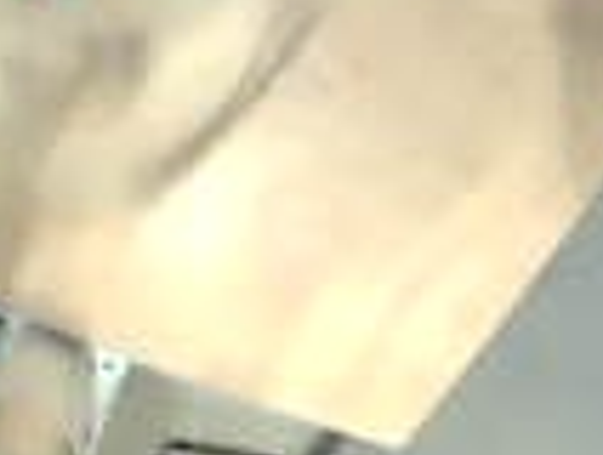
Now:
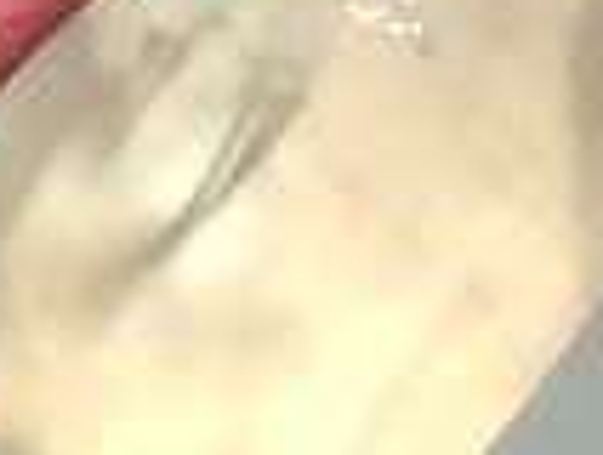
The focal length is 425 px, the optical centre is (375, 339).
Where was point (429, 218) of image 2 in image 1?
[432, 97]
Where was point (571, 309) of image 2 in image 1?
[565, 201]
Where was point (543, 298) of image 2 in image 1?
[538, 185]
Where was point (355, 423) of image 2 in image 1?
[366, 289]
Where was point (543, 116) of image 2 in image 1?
[531, 19]
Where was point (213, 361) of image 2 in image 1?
[241, 213]
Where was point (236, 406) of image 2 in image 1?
[259, 260]
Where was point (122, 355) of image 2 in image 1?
[161, 203]
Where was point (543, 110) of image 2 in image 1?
[531, 14]
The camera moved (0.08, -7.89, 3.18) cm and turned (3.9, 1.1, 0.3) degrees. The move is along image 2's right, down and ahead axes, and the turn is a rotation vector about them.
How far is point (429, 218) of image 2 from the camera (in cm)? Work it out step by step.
Same point in image 1: (432, 97)
Lens distortion: too large to triangulate
Depth by eye ≈ 25.6 cm
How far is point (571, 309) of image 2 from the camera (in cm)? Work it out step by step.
Same point in image 1: (565, 201)
Lens distortion: too large to triangulate
Depth by eye ≈ 34.4 cm
